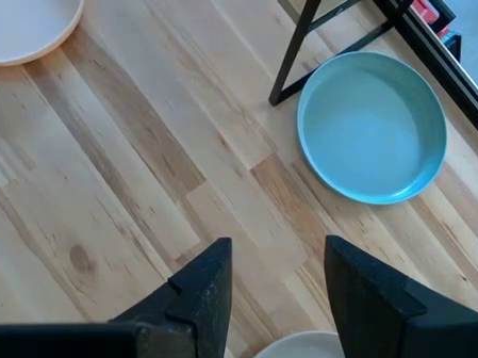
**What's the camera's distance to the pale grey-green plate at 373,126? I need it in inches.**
16.6 inches

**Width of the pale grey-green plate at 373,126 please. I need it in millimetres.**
184 millimetres

